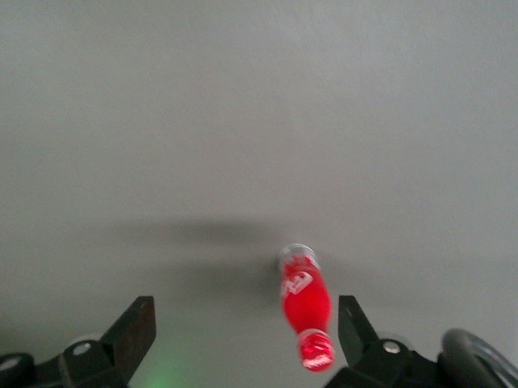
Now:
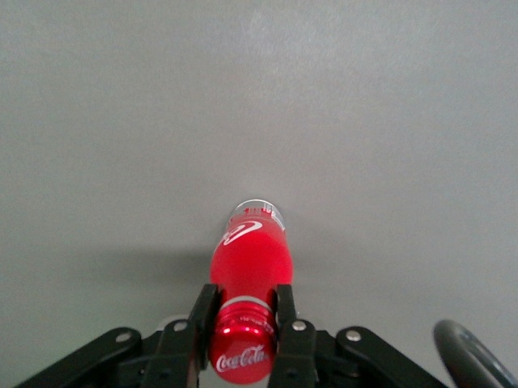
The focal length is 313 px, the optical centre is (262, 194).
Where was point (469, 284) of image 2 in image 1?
[451, 287]
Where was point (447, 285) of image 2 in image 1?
[435, 289]
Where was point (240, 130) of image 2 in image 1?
[284, 191]
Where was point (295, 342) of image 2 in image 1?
on the gripper
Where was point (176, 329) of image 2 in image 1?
on the gripper
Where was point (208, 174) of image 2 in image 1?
[262, 221]
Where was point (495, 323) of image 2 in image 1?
[471, 313]
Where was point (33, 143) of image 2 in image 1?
[140, 207]
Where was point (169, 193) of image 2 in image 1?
[235, 236]
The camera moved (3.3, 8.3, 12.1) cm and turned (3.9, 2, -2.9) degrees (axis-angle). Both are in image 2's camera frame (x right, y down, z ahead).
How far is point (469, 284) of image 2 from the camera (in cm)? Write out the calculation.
Match in image 1: (451, 287)
Lens distortion: small
With the camera's turn undone = (451, 287) rotated by (-3.9, -2, 2.9) degrees = (435, 318)
Shift in x = 435 - 469 = -34 px
Pixels from centre = 435 - 262 = 173 px
Depth = (focal length * move right - pixels from centre * move ahead) / shift = (313 * 3.3 - 173 * 12.1) / (-34) = (1032.9 - 2093.3) / (-34) = -1060.4 / (-34) = 31.2 cm
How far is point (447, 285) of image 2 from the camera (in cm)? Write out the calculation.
Match in image 1: (435, 289)
Lens distortion: small
With the camera's turn undone = (435, 289) rotated by (-3.9, -2, 2.9) degrees = (419, 319)
Shift in y = 319 - 285 = 34 px
Pixels from centre = 319 - 194 = 125 px
Depth = (focal length * move down - pixels from centre * move ahead) / shift = (313 * 8.3 - 125 * 12.1) / 34 = (2597.9 - 1512.5) / 34 = 1085.4 / 34 = 31.9 cm
